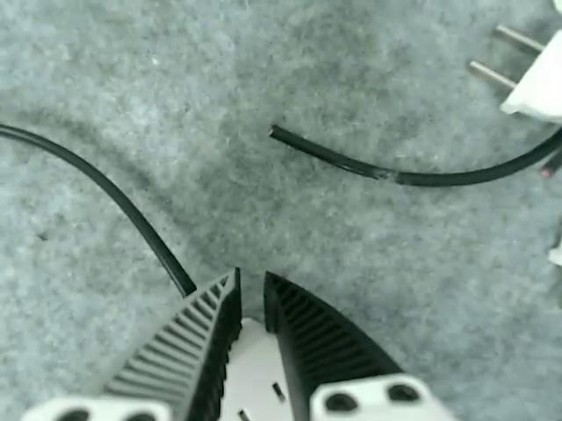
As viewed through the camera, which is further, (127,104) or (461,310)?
(461,310)

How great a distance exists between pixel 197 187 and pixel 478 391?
12.0 cm

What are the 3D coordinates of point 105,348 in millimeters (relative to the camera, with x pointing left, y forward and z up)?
(54, 123, -43)

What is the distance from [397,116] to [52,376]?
13.3 cm

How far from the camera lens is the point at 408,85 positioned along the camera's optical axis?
12.0 centimetres

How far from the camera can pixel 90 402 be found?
71 millimetres

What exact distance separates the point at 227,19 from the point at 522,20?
3.48 inches

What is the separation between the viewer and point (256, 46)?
113 mm

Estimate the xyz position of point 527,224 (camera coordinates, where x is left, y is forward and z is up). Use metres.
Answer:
(-0.081, 0.131, -0.005)

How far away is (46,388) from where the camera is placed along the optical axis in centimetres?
12.4

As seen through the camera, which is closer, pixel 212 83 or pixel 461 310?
pixel 212 83

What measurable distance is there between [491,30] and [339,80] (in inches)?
1.91

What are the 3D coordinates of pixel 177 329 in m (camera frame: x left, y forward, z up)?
(0.024, 0.094, -0.028)

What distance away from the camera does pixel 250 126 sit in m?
0.12

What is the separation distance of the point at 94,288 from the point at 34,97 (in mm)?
57

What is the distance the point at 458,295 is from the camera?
5.25 inches

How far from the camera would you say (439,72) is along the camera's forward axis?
0.12 m

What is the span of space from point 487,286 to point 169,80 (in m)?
0.12

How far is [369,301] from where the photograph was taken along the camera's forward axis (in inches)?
5.12

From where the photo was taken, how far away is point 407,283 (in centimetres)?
13.1
